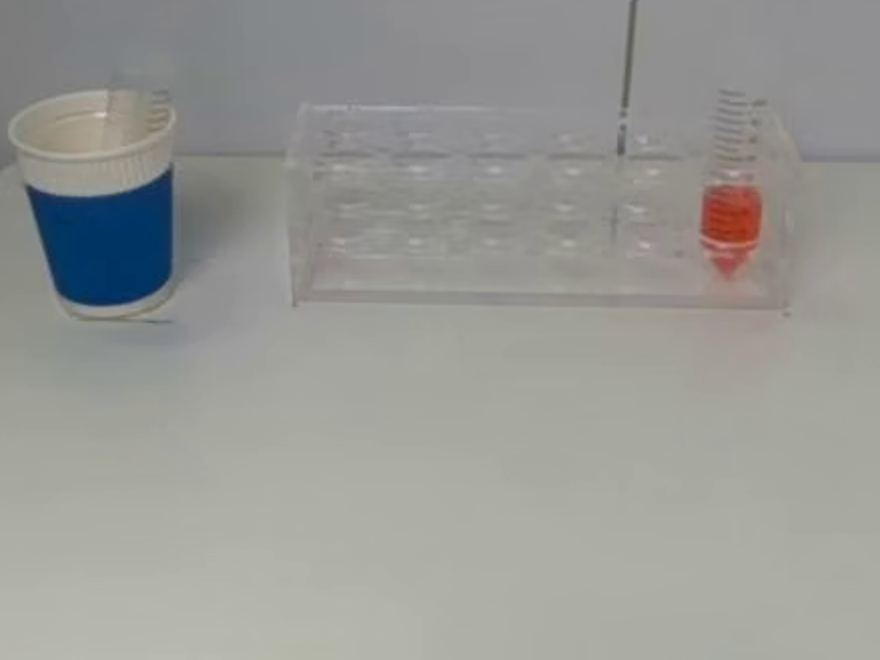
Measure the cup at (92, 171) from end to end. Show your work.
True size ≈ 11.1 cm
Edge pixels: (92, 91), (92, 317)
Size in pixels = 317 - 91 = 226 px
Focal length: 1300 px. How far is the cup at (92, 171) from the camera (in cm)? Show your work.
Distance = focal length × true size / size in pixels = 1300 × 11.1 / 226 = 63.8 cm
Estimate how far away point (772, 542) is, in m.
0.487
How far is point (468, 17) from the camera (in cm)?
73.2
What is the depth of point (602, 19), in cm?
72.3
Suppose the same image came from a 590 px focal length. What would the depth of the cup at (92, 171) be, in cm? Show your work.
Distance = focal length × true size / size in pixels = 590 × 11.1 / 226 = 29.0 cm
